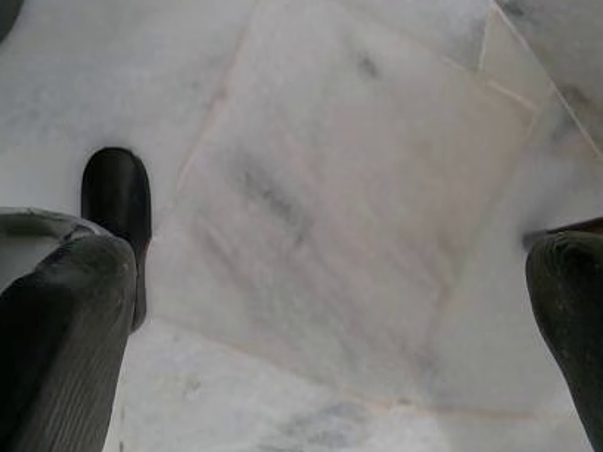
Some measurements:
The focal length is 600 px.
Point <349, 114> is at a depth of 24.8 in.
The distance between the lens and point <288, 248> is 25.2 in.
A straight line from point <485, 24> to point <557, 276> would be 23.8 in long.
